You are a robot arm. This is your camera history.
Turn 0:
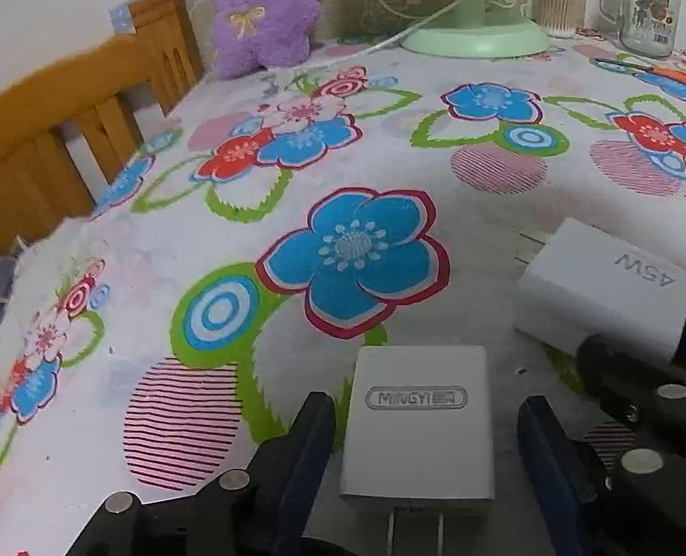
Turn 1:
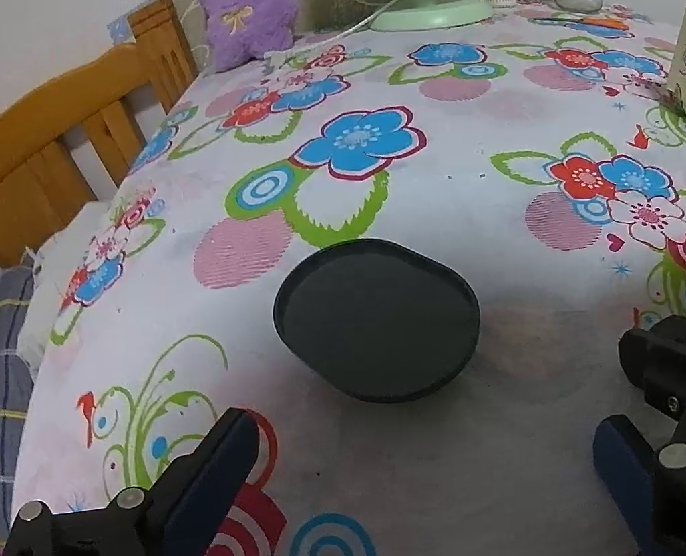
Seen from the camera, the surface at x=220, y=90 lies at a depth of 438 mm.
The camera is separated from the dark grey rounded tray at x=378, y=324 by 129 mm.
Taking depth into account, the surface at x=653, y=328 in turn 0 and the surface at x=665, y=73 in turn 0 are 414 mm apart.
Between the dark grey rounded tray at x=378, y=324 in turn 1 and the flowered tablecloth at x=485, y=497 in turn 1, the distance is 62 mm.
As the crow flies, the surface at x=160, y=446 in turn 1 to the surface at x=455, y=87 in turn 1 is 295 mm.
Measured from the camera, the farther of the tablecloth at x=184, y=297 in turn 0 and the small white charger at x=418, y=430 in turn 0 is the tablecloth.
